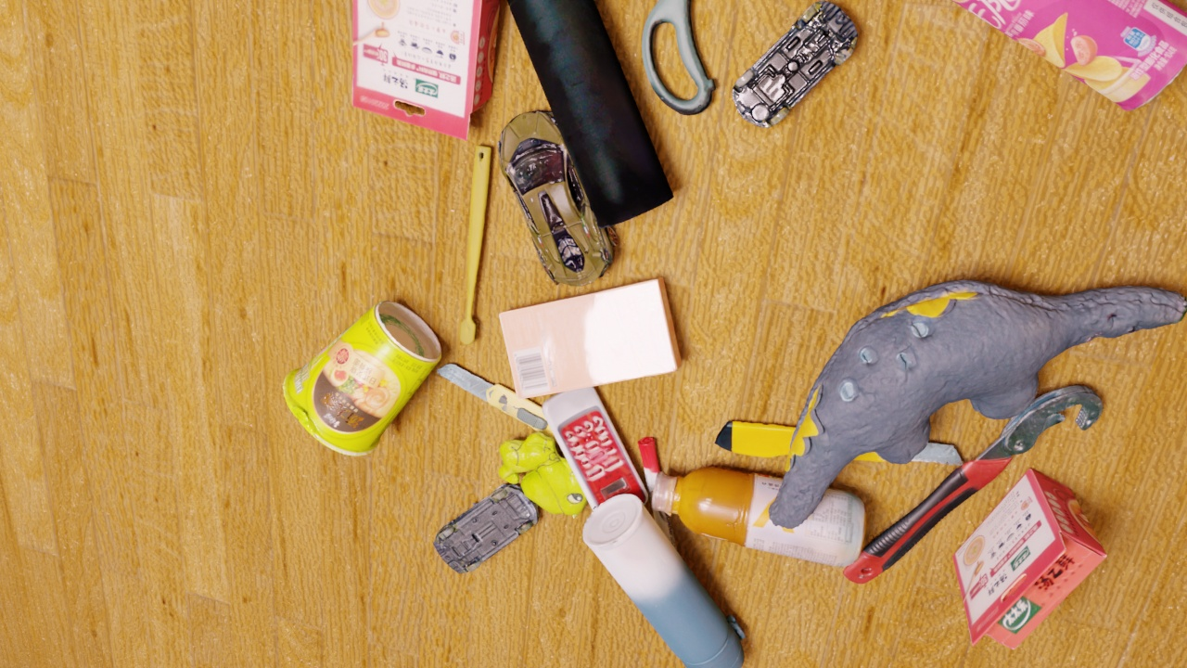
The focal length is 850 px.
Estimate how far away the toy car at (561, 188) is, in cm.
74.4
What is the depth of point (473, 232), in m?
0.783
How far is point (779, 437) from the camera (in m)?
0.760
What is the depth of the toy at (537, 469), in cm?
84.4
